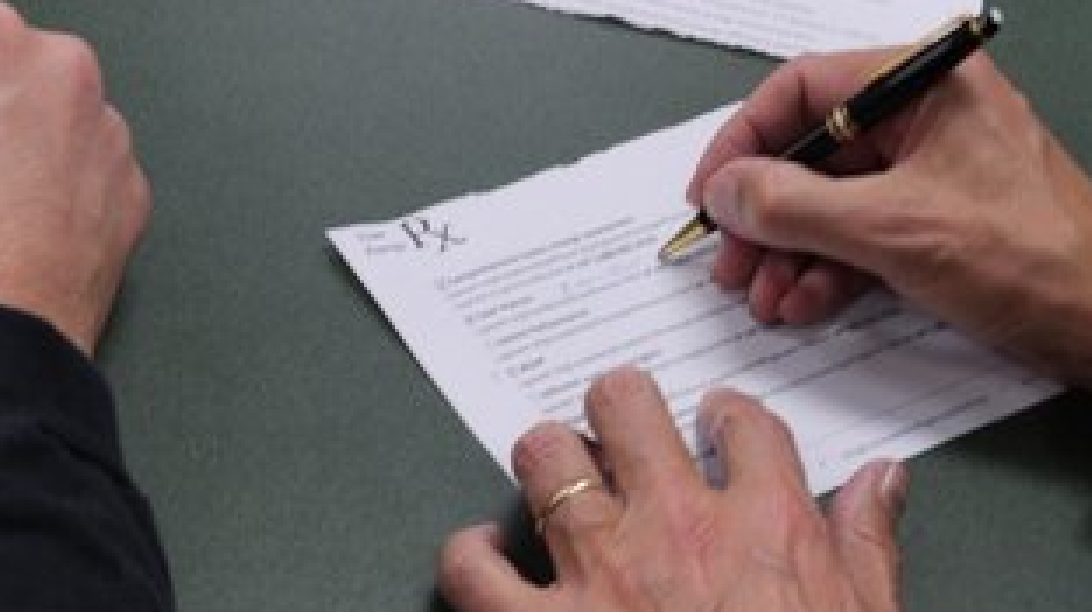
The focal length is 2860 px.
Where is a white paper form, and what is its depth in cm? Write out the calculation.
Pixel: (624, 306)
Edges: (330, 236), (1044, 396)
Size in pixels = sqrt((1044 - 330)**2 + (396 - 236)**2) = 732 px
Physical size ~ 22.4 cm
Distance from the camera = focal length * physical size / size in pixels = 2860 * 22.4 / 732 = 87.5 cm
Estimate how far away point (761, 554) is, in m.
0.80
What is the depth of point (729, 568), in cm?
80.1
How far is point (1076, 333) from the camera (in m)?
0.87
